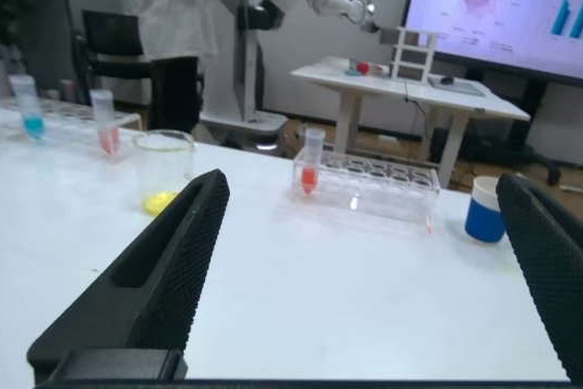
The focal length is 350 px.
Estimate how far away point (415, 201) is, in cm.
63.0
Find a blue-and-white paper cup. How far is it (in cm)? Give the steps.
Pixel: (484, 219)
Edges: (485, 177), (485, 241)
Apparent span = 241 - 177 = 64 px
Actual span ≈ 10.3 cm
Distance = focal length · actual span / apparent span = 350 · 10.3 / 64 = 56.3 cm
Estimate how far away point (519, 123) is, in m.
3.136
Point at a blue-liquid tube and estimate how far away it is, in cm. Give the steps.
Pixel: (23, 85)
Edges: (20, 75), (39, 138)
Apparent span = √((39 - 20)² + (138 - 75)²) = 66 px
Actual span ≈ 11.3 cm
Distance = focal length · actual span / apparent span = 350 · 11.3 / 66 = 59.9 cm
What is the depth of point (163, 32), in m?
1.601
